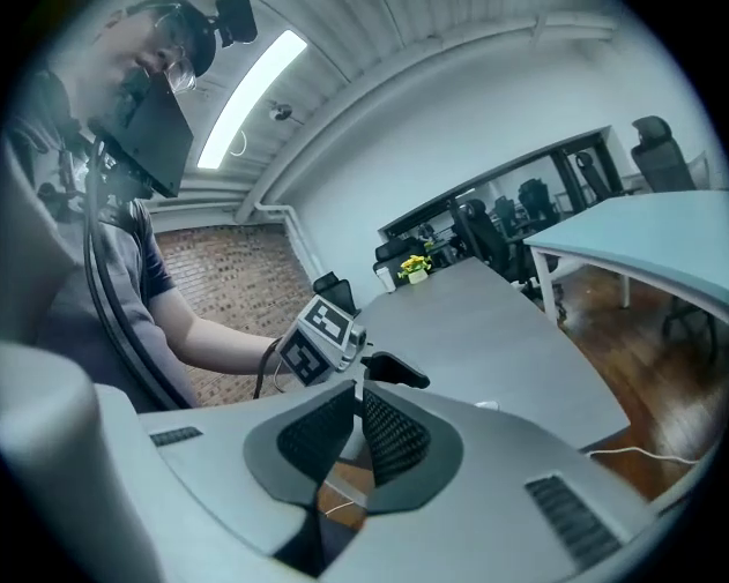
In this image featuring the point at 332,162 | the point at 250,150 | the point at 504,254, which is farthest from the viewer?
the point at 332,162

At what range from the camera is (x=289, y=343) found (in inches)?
7.01

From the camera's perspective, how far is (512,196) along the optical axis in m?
1.552

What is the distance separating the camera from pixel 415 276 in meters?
1.137

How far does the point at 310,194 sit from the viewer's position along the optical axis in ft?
7.344

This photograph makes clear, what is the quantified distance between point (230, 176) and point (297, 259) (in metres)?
1.507

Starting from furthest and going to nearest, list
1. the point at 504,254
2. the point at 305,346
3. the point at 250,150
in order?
1. the point at 250,150
2. the point at 504,254
3. the point at 305,346

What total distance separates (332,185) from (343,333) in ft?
7.877

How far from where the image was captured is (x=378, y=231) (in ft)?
6.635

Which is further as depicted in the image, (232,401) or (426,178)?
(426,178)

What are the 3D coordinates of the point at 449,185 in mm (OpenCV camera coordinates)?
(901, -1118, 1560)

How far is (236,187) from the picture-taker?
59.52 inches

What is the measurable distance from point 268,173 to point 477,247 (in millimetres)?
2521

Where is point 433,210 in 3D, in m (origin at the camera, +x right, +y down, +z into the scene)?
(0.838, -0.976, 1.913)

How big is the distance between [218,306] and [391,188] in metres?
2.253

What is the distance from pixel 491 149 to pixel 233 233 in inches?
122.57

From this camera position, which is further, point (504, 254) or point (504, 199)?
point (504, 199)

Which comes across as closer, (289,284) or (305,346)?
(305,346)

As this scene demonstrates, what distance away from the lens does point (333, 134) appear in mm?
1381

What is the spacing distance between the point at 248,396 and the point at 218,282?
4.010 feet

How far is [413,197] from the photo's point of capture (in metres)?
1.753

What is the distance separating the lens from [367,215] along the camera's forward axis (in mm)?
2012

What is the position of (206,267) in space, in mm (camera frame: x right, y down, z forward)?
(-1670, -257, 1451)
